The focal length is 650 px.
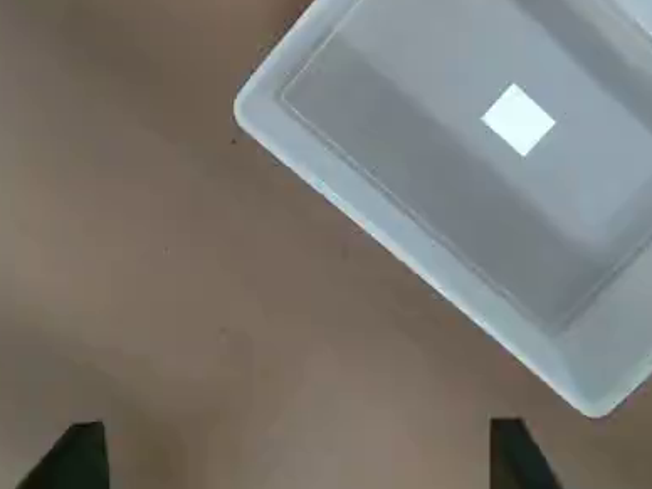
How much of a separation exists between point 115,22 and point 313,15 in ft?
0.59

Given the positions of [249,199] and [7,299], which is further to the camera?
[7,299]

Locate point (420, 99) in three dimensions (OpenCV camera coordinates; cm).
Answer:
(7.1, -10.8, 47.7)

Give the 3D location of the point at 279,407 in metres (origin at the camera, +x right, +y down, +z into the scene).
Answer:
(-0.039, 0.136, 0.559)

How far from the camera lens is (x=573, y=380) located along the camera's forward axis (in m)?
0.46

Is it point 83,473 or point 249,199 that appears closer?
point 83,473

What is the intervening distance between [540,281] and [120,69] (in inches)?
14.28

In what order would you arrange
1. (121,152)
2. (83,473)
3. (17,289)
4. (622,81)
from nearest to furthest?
(83,473) → (622,81) → (121,152) → (17,289)

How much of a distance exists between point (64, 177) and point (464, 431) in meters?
0.39

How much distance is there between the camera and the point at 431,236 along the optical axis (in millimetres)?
504

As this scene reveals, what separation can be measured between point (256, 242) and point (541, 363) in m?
0.23

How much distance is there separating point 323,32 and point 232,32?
2.64 inches

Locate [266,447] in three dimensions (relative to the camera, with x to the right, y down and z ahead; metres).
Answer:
(-0.051, 0.173, 0.570)

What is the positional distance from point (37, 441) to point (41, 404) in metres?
0.04

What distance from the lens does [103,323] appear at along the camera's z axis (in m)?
0.54

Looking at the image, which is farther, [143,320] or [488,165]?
[143,320]

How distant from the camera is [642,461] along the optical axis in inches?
22.00

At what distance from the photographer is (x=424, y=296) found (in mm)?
524

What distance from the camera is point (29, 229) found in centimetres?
52.2

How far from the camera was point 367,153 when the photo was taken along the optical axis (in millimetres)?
491

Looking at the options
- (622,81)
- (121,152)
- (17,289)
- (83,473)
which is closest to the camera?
(83,473)

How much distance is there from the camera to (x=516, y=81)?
47.0 cm

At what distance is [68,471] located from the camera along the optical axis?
0.411 feet
